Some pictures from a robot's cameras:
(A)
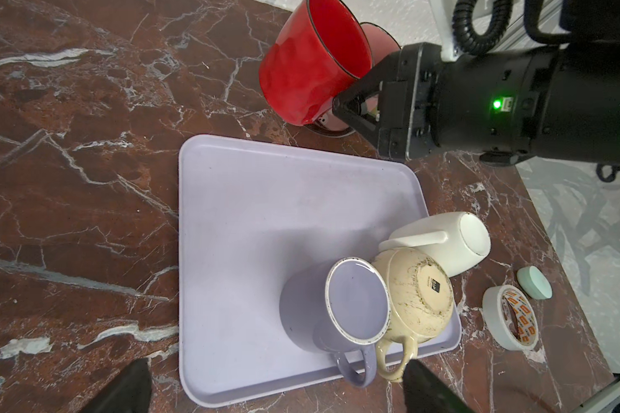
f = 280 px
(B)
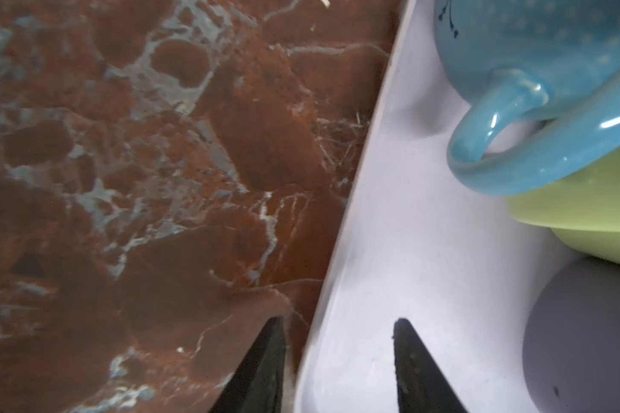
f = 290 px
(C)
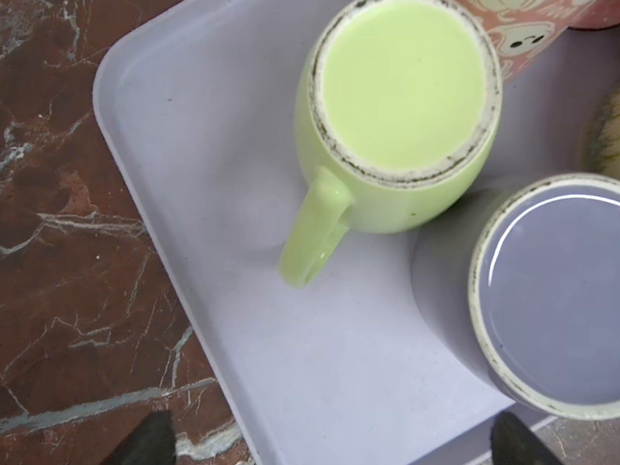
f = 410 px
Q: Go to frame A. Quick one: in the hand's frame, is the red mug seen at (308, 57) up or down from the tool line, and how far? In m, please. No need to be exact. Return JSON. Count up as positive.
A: {"up_m": 0.09}
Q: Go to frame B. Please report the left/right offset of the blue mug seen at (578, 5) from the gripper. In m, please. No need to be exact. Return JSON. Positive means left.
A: {"left_m": -0.06}
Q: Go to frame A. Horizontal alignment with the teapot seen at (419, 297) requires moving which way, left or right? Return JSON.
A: {"answer": "right"}
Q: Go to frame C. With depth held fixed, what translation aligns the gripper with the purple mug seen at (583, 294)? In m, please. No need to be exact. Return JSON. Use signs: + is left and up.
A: {"left_m": -0.08, "up_m": 0.00}
